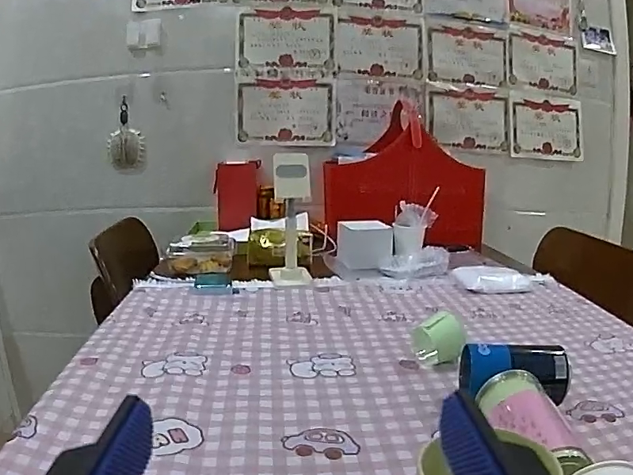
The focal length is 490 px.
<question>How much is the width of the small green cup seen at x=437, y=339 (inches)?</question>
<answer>2.5 in</answer>
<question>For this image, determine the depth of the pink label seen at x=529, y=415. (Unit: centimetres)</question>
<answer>33.6 cm</answer>
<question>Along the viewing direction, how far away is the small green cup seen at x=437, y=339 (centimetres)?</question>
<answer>54.7 cm</answer>
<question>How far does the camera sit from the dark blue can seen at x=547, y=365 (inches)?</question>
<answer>17.2 in</answer>
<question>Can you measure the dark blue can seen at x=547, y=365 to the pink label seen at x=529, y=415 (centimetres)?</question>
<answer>12.4 cm</answer>
